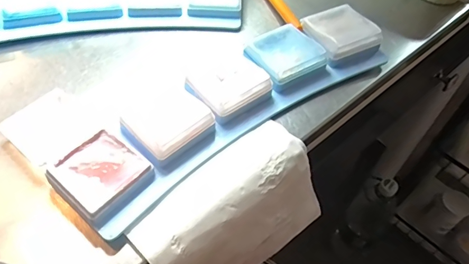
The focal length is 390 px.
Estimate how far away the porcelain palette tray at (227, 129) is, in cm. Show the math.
Edges: (96, 228), (378, 43)
True size ≈ 20.5 cm
Size in the image = √((378 - 96)² + (228 - 43)²) = 337 px
Distance = focal length × true size / size in the image = 390 × 20.5 / 337 = 23.7 cm
